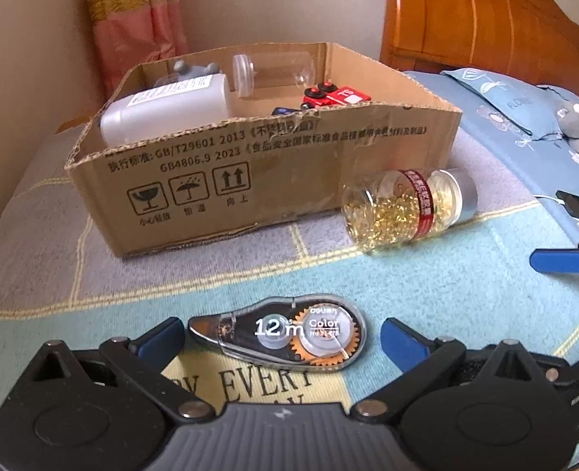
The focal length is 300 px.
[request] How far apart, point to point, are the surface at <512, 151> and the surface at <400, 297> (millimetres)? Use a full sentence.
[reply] Going straight from the surface at <512, 151> to the surface at <400, 297> covers 656 millimetres.
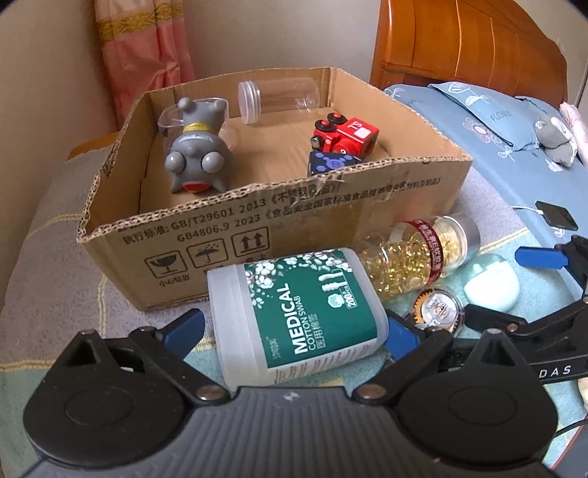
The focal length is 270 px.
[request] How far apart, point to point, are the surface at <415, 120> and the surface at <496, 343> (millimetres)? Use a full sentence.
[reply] Going straight from the surface at <415, 120> to the surface at <496, 343> covers 198 millimetres.
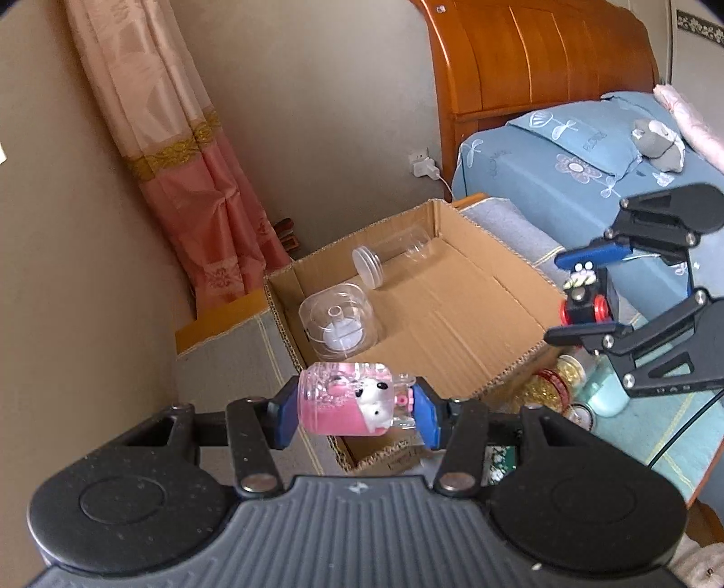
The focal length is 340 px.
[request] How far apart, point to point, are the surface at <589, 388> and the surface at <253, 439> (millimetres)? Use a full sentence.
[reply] Going straight from the surface at <589, 388> to the surface at <253, 439> covers 327 millimetres.
